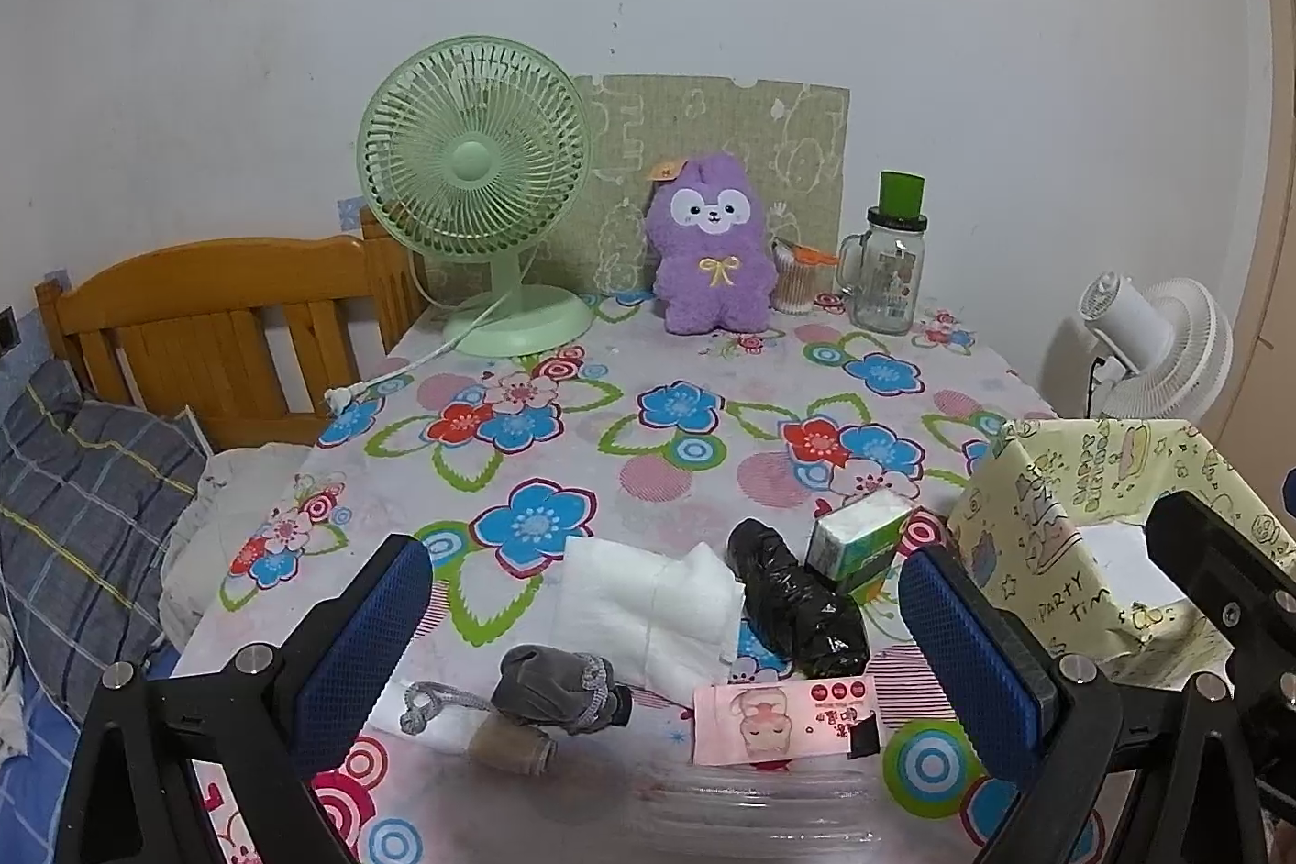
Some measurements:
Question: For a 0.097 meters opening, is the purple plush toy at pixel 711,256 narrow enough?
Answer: no

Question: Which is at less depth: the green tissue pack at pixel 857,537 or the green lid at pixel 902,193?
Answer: The nearer one is the green tissue pack.

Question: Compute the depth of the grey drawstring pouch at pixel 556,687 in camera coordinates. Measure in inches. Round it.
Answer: Estimated at 8 inches.

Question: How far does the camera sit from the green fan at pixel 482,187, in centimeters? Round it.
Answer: 46 centimeters from the camera.

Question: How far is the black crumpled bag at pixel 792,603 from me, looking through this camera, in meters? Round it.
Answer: The black crumpled bag at pixel 792,603 sits about 0.26 meters away.

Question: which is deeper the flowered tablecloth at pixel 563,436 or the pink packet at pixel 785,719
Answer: My answer is the flowered tablecloth.

